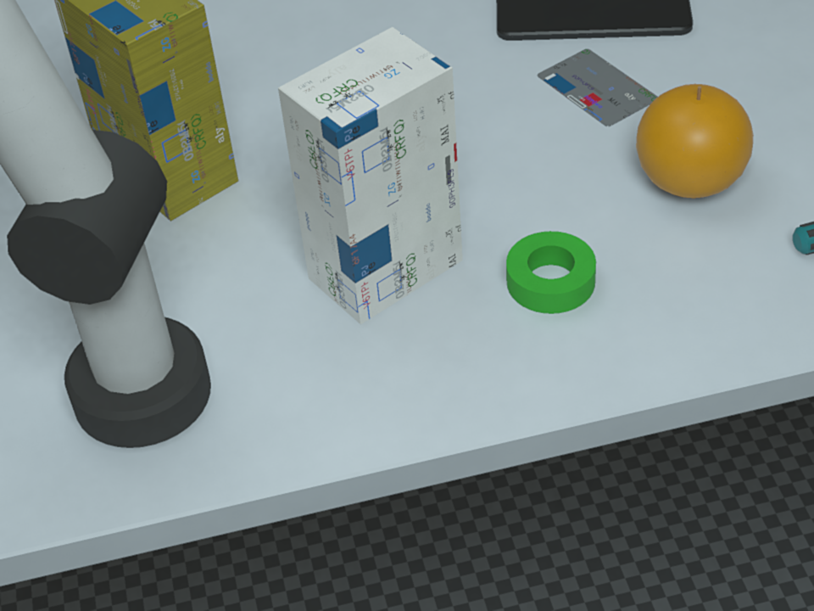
Along the camera's viewing axis, the card near (x=597, y=87) is 45 inches out.
The box near (x=154, y=88) appears at a camera distance of 39 inches.
Relative to the camera, point (x=30, y=406) sits at a depth of 38 inches.
The range from the camera to point (x=369, y=187) is 36 inches.
Measured from the camera, point (x=527, y=193) is 42 inches away.
